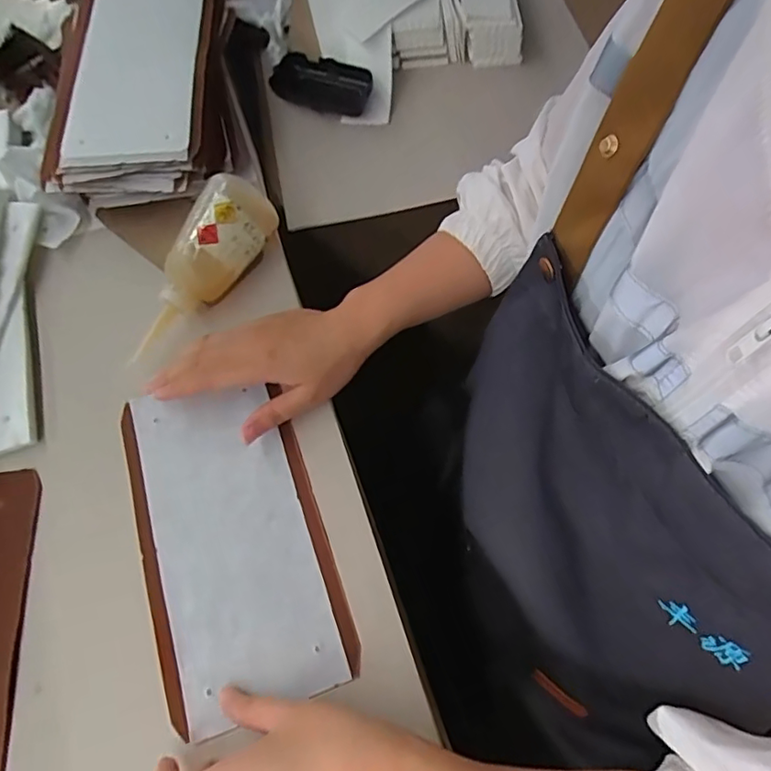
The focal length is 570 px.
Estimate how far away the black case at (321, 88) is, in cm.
61.5
